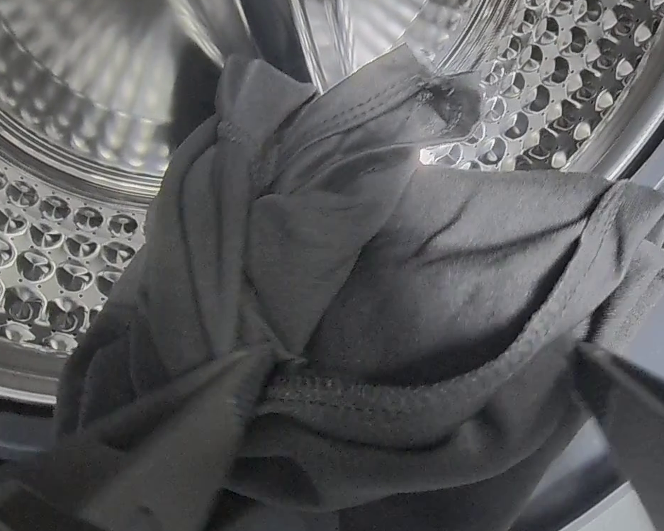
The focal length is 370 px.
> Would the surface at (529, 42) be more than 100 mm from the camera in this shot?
yes
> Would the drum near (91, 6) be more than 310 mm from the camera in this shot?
no
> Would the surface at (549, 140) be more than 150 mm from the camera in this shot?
yes
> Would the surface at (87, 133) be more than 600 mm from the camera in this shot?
no
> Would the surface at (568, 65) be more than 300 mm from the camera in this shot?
no
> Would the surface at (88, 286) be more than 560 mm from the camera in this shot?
no
